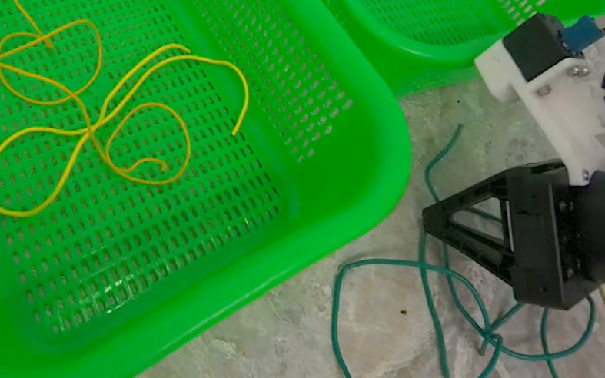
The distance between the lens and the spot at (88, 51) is 36.1 centimeters.
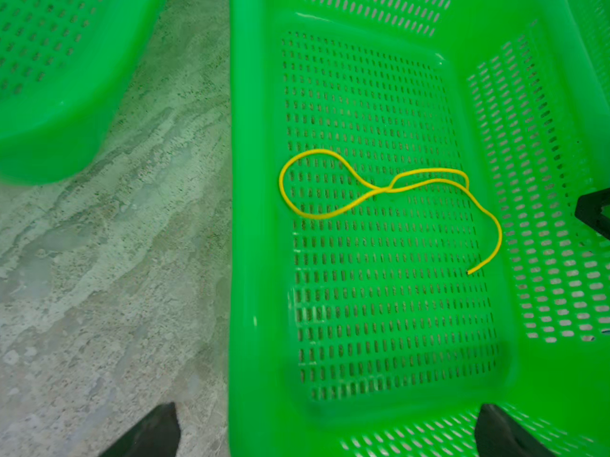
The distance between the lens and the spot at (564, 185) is 23.0 centimeters.
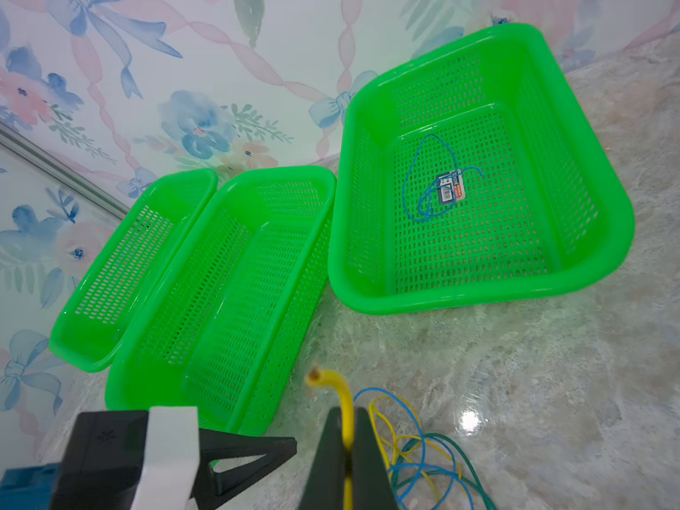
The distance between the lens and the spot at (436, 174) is 46.0 centimeters.
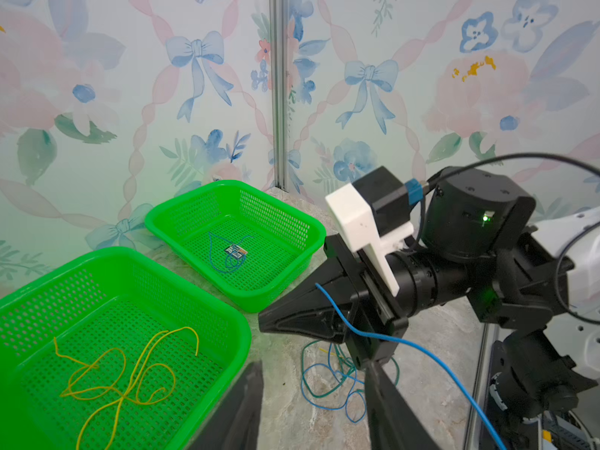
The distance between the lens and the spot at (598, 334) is 27.1 centimeters.
